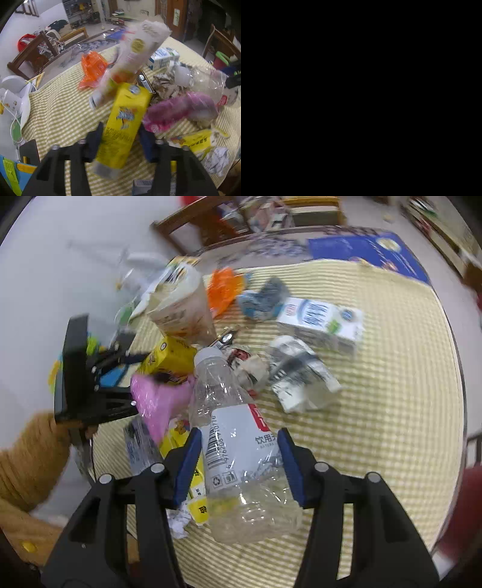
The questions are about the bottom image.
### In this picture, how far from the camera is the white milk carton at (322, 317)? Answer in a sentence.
The camera is 8.0 inches from the white milk carton at (322, 317).

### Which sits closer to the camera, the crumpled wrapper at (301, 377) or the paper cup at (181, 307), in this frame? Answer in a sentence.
The paper cup is closest.

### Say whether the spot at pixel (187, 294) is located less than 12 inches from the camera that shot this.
Yep

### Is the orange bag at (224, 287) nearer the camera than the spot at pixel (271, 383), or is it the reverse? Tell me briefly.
The spot at pixel (271, 383), I think.

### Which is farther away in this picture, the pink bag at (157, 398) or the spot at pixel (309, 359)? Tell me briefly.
the spot at pixel (309, 359)

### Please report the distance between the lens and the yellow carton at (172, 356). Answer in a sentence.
I'd say 7.8 inches.

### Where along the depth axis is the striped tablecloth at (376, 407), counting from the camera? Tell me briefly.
Roughly 6.8 inches.

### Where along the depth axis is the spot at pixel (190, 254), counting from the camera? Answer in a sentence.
I'd say 22.9 inches.

